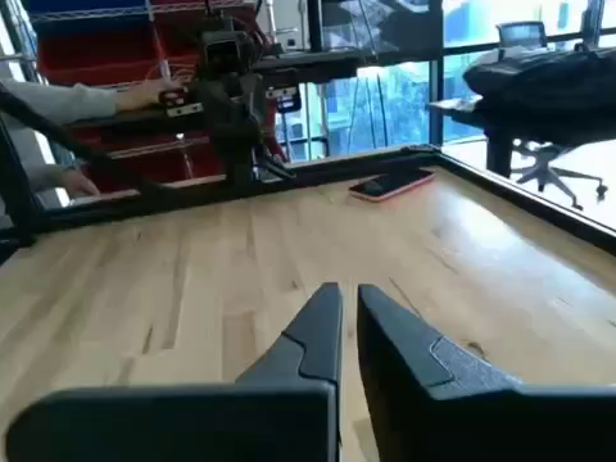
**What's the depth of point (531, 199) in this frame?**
roughly 53.8 centimeters

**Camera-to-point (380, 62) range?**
roughly 343.2 centimeters

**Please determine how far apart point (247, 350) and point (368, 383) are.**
roughly 27.2 centimeters

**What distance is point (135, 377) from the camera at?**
roughly 33.4 centimeters

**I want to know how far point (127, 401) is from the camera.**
roughly 3.6 centimeters

